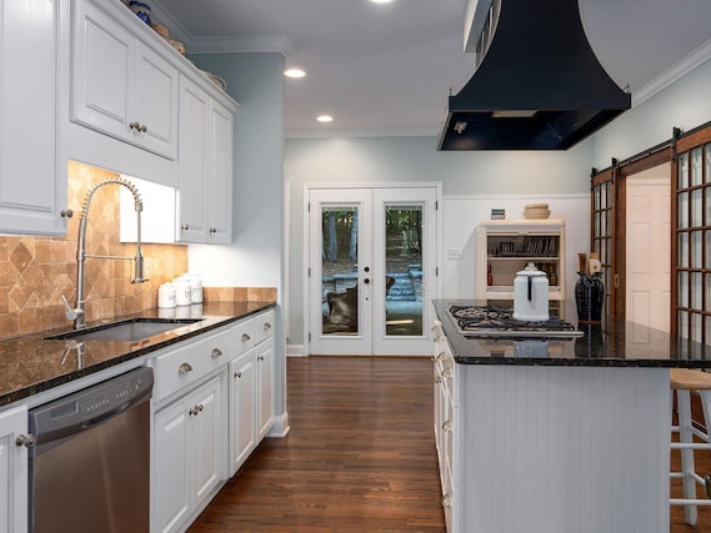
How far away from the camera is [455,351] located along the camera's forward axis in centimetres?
177

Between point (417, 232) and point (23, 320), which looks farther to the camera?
point (417, 232)

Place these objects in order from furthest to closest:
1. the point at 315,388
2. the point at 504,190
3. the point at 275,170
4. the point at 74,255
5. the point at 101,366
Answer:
1. the point at 504,190
2. the point at 315,388
3. the point at 275,170
4. the point at 74,255
5. the point at 101,366

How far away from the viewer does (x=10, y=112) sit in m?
1.62

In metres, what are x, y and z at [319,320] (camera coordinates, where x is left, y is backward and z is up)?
(0.44, -6.27, -0.66)

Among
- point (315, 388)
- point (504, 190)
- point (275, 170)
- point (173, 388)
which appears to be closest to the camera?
point (173, 388)

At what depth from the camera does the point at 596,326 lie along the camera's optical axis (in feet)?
7.78

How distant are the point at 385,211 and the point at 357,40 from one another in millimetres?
2733

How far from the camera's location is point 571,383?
5.88 ft

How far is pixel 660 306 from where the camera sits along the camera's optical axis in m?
5.22

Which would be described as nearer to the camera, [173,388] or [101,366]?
[101,366]

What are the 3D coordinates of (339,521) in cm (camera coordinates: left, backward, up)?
(8, -242, -120)

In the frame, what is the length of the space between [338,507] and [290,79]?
341 cm

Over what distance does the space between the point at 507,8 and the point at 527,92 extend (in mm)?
447

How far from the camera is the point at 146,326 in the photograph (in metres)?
2.72

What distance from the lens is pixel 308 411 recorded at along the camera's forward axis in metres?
4.12

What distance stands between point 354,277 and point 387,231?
69cm

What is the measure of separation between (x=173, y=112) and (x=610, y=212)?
4.38 metres

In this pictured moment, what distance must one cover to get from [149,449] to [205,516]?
80 centimetres

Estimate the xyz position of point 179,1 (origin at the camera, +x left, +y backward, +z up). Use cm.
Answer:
(104, -307, 157)

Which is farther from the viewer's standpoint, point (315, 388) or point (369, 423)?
point (315, 388)

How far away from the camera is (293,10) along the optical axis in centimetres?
317

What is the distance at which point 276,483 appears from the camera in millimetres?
2829
